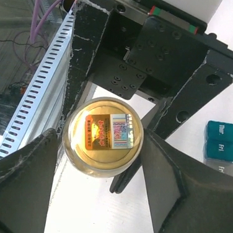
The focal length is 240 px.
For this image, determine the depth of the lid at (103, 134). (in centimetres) 12.3 centimeters
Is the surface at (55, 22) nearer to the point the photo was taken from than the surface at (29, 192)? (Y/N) N
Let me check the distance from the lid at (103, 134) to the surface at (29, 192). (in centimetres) 4.6 centimeters
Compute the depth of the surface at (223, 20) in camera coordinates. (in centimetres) 47.3 centimeters
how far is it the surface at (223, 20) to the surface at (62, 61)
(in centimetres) 32.4 centimeters
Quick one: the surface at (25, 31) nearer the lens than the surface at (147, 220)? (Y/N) N
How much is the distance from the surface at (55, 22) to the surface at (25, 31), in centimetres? 6.9 centimeters
